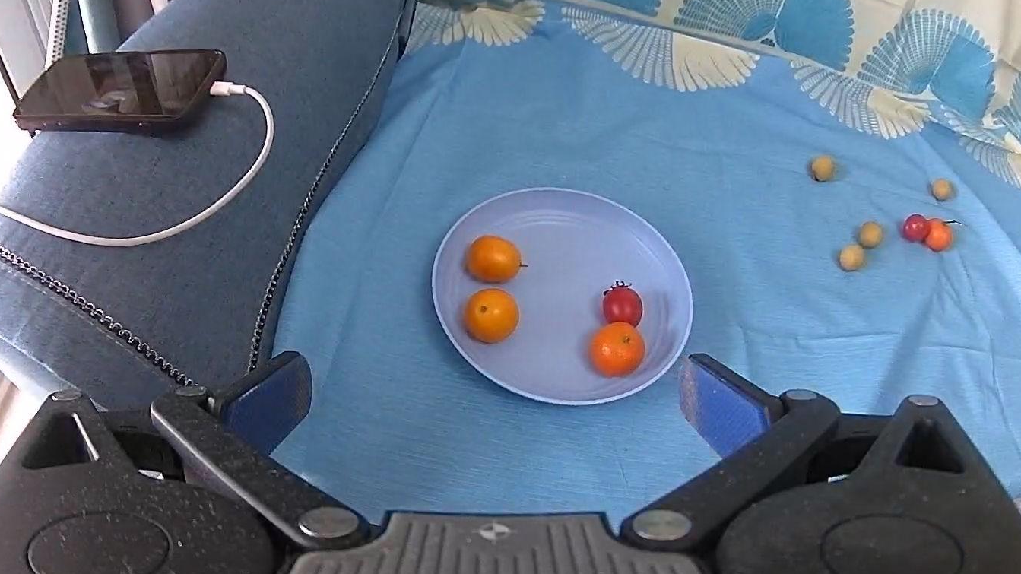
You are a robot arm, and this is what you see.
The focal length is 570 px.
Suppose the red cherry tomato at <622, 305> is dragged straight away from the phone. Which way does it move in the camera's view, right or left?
Right
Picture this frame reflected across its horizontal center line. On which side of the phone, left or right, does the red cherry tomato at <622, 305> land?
Right
